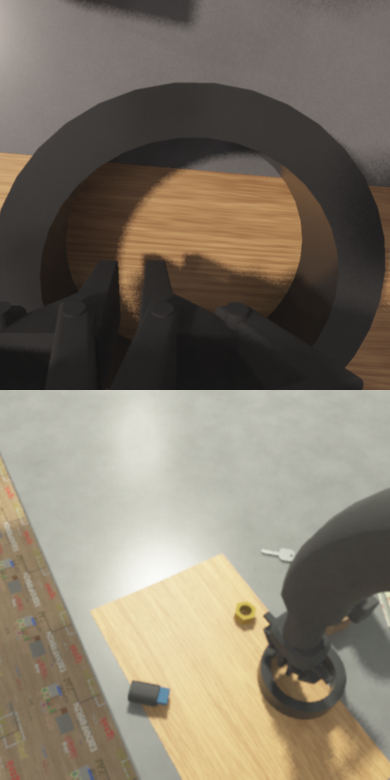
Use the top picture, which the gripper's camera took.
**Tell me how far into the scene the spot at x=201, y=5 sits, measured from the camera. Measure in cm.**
9.5 centimeters

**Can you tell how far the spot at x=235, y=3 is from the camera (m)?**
0.096 meters

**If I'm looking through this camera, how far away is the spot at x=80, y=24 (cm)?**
9.4 centimeters

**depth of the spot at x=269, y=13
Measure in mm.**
98 millimeters

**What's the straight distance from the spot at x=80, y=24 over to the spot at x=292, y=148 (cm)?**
6.6 centimeters

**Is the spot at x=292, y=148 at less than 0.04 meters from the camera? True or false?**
false

